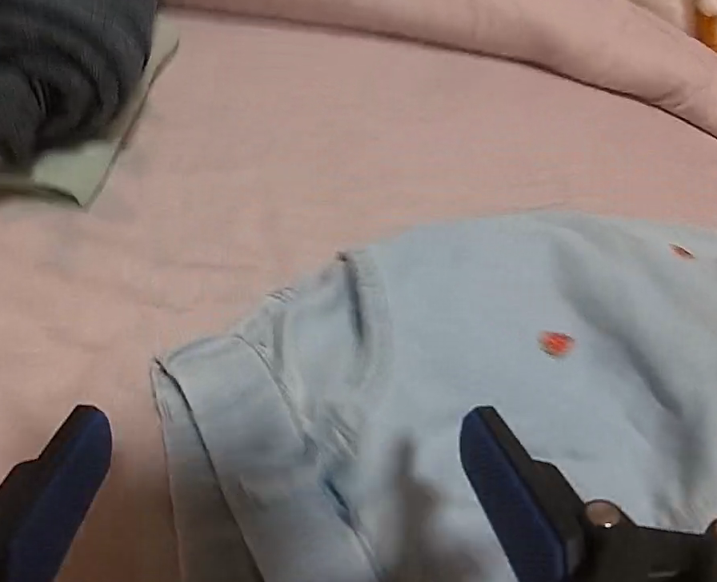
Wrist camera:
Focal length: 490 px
Is the camera more than 12 centimetres away from the pink bed at (370, 119)? Reply YES or NO.
Answer: YES
